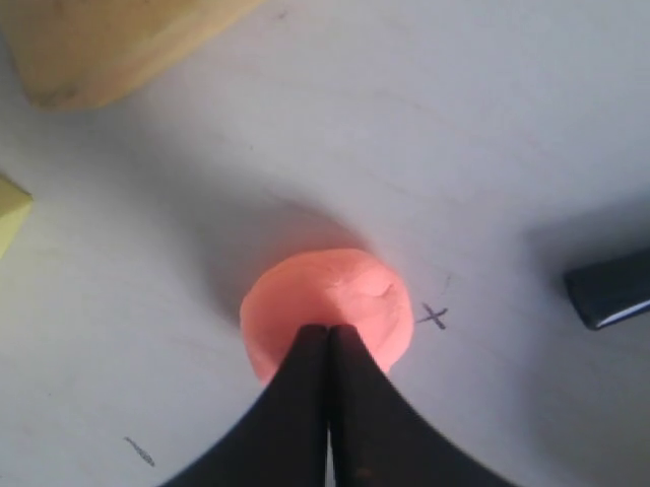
Q1. Give me the direct distance from the spot at pixel x=130, y=49 to the spot at pixel x=256, y=39. Report lengths in metres.
A1. 0.039

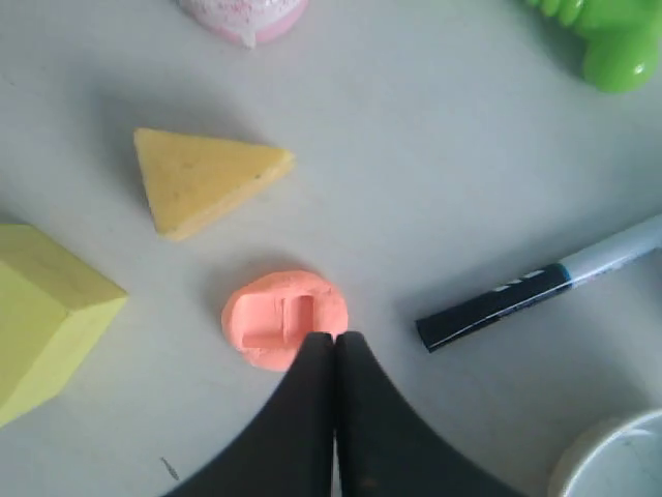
Q2. Give me the direct distance from the spot at pixel x=369, y=260 to the spot at pixel x=213, y=56. Report lengths in metres.
A2. 0.133

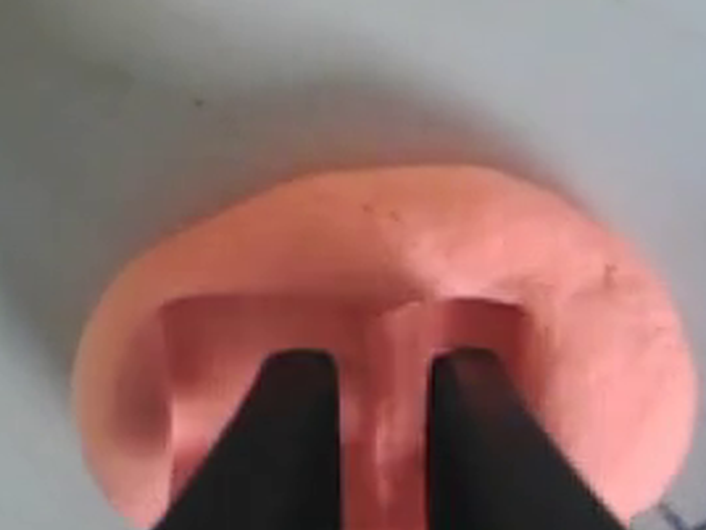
Q3. Give me the direct distance from the spot at pixel x=162, y=407 to the spot at pixel x=694, y=415. Report lengths in metres.
A3. 0.057

